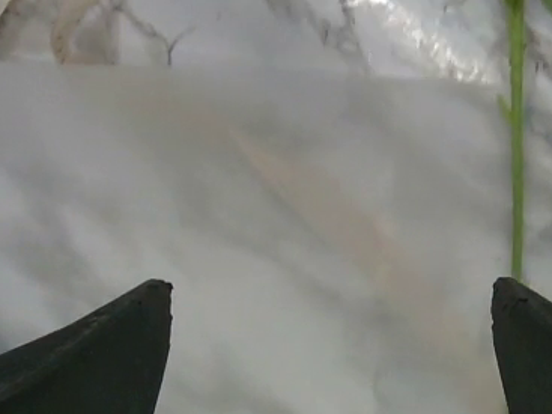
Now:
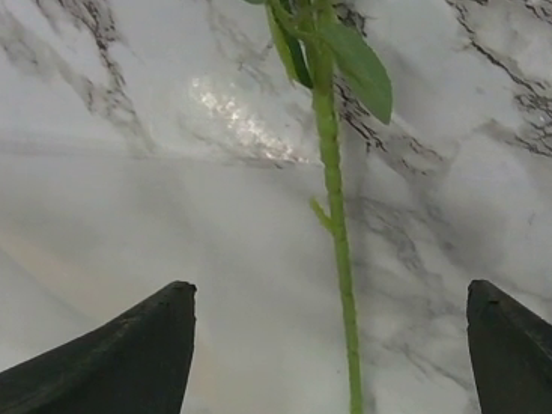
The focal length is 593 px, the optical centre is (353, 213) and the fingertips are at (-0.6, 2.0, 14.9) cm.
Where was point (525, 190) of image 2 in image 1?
out of view
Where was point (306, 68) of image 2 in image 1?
out of view
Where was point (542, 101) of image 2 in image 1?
out of view
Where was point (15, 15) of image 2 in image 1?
out of view
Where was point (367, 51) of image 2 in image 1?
out of view
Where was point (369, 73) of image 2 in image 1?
out of view
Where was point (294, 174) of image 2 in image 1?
[478, 90]
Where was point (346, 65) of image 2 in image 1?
out of view
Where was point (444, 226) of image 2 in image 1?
out of view
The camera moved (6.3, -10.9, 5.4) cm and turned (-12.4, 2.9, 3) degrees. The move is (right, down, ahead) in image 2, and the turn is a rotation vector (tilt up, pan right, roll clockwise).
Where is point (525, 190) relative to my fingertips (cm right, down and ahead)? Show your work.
In image 1: out of view, so can't triangulate
Depth ≈ 20.5 cm
Right of the camera = (x − centre x) × depth ÷ focal length = (525 − 353) × 20.5 ÷ 593 = 5.9 cm
Down from the camera = (y − centre y) × depth ÷ focal length = (190 − 213) × 20.5 ÷ 593 = -0.8 cm
Offset = (right, down, depth) − fingertips = (5.9, -0.8, 20.5) − (-0.6, 2.0, 14.9) = (6.5, -2.8, 5.6) cm
Would closing now pinch that exact spot? no
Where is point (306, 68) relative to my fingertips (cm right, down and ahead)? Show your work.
In image 1: out of view, so can't triangulate
Depth ≈ 17.8 cm
Right of the camera = (x − centre x) × depth ÷ focal length = (306 − 353) × 17.8 ÷ 593 = -1.4 cm
Down from the camera = (y − centre y) × depth ÷ focal length = (68 − 213) × 17.8 ÷ 593 = -4.4 cm
Offset = (right, down, depth) − fingertips = (-1.4, -4.4, 17.8) − (-0.6, 2.0, 14.9) = (-0.8, -6.4, 2.9) cm
Would closing now pinch that exact spot? no
